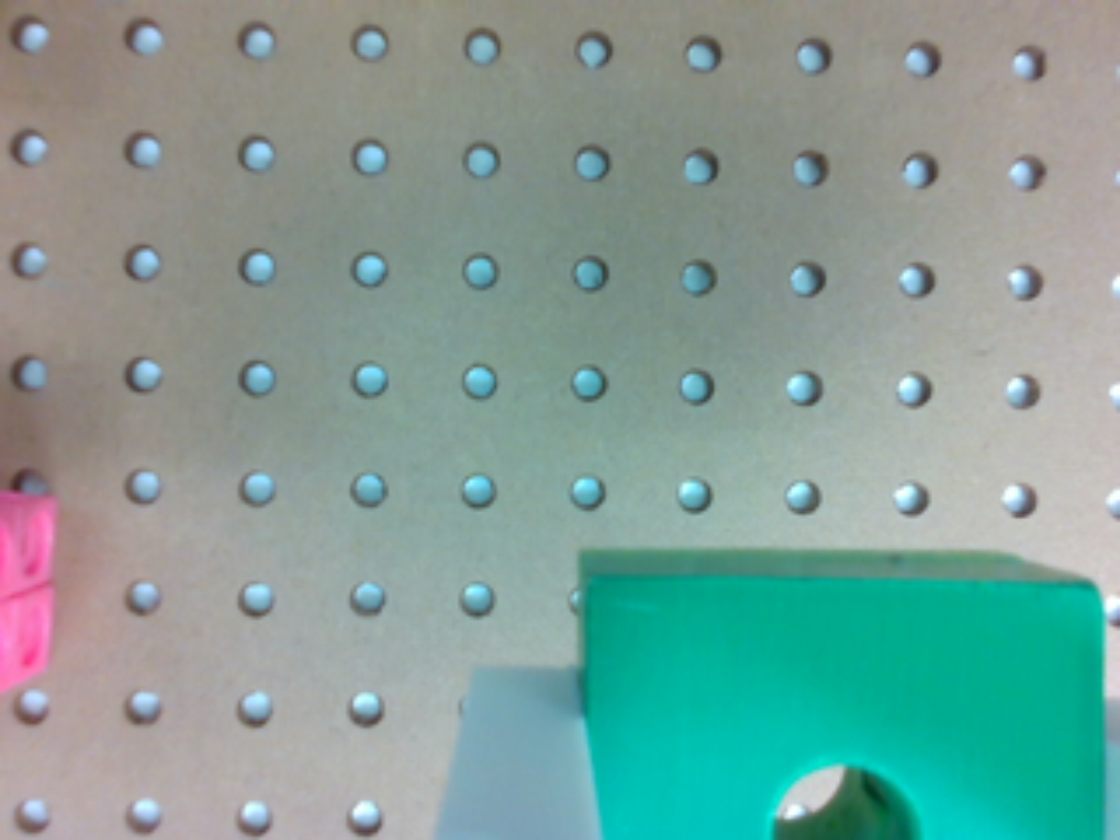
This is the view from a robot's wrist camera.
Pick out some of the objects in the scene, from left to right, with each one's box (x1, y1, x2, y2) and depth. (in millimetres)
1. pink plastic block: [0, 584, 52, 693]; 235 mm
2. pink plastic block: [0, 494, 56, 598]; 233 mm

